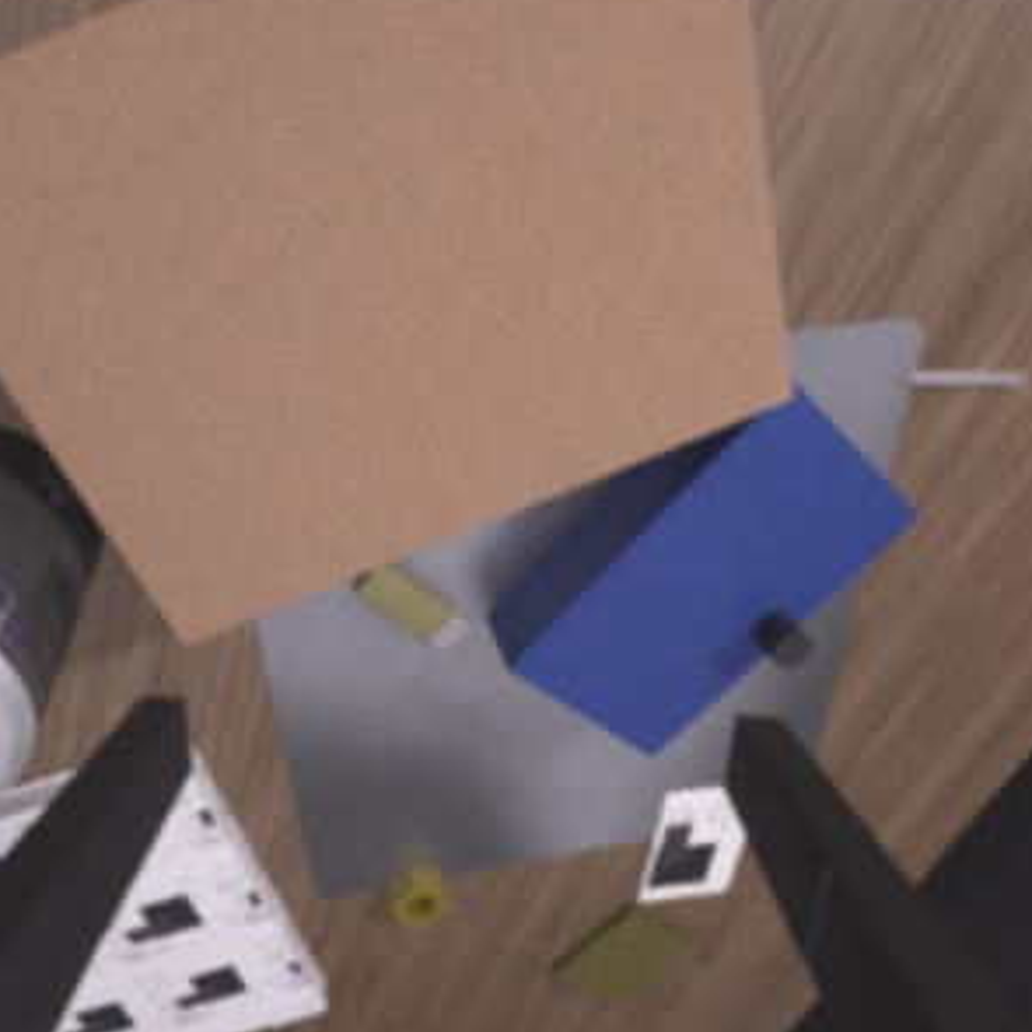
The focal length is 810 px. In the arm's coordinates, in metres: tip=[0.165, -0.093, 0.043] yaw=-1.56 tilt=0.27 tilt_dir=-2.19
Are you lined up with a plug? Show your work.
Plug: pixel (411, 603)
Spot straight below the gripper: (384, 490)
Error right in the image: about 0.014 m
Error up in the image: about -0.069 m
Image right, in the arm's axes = (cos(yaw), sin(yaw)) = (cos(-1.56), sin(-1.56)) = (0.011, -1.000)
Image up, in the arm's axes = (-sin(yaw), cos(yaw)) = (1.000, 0.011)
Move = error right * image right + error up * image up = 0.014 * (0.011, -1.000) + (-0.069) * (1.000, 0.011) = (-0.069, -0.015) m
Goal = tip + move = (0.165, -0.093) + (-0.069, -0.015) = (0.096, -0.108) m
Distance to move = sqrt((-0.069)^2 + (-0.015)^2) = 0.071 m
Lined up (within 0.02 m)? 0.071 >= 0.02, so no
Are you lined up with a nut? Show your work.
Nut: pixel (421, 904)
Spot straight below the gripper: (384, 490)
Error right in the image: about 0.019 m
Error up in the image: about -0.258 m
Image right, in the arm's axes = (cos(yaw), sin(yaw)) = (cos(-1.56), sin(-1.56)) = (0.011, -1.000)
Image up, in the arm's axes = (-sin(yaw), cos(yaw)) = (1.000, 0.011)
Move = error right * image right + error up * image up = 0.019 * (0.011, -1.000) + (-0.258) * (1.000, 0.011) = (-0.258, -0.022) m
Goal = tip + move = (0.165, -0.093) + (-0.258, -0.022) = (-0.093, -0.115) m
Distance to move = sqrt((-0.258)^2 + (-0.022)^2) = 0.259 m
Lined up (within 0.02 m)? 0.259 >= 0.02, so no
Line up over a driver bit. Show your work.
Driver bit: pixel (967, 379)
Spot straight below the gripper: (384, 490)
Error right in the image: about 0.238 m
Error up in the image: about 0.010 m
Image right, in the arm's axes = (cos(yaw), sin(yaw)) = (cos(-1.56), sin(-1.56)) = (0.011, -1.000)
Image up, in the arm's axes = (-sin(yaw), cos(yaw)) = (1.000, 0.011)
Move = error right * image right + error up * image up = 0.238 * (0.011, -1.000) + 0.010 * (1.000, 0.011) = (0.013, -0.238) m
Goal = tip + move = (0.165, -0.093) + (0.013, -0.238) = (0.178, -0.331) m
Distance to move = sqrt(0.013^2 + (-0.238)^2) = 0.238 m
Lined up before the move (within 0.02 m)? 0.238 >= 0.02, so no
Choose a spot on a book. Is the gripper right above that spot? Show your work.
Book: pixel (169, 942)
Spot straight below the gripper: (384, 490)
Error right in the image: about -0.104 m
Error up in the image: about -0.245 m
Image right, in the arm's axes = (cos(yaw), sin(yaw)) = (cos(-1.56), sin(-1.56)) = (0.011, -1.000)
Image up, in the arm's axes = (-sin(yaw), cos(yaw)) = (1.000, 0.011)
Move = error right * image right + error up * image up = -0.104 * (0.011, -1.000) + (-0.245) * (1.000, 0.011) = (-0.246, 0.101) m
Goal = tip + move = (0.165, -0.093) + (-0.246, 0.101) = (-0.081, 0.008) m
Distance to move = sqrt((-0.246)^2 + 0.101^2) = 0.266 m
Lined up (within 0.02 m)? 0.266 >= 0.02, so no
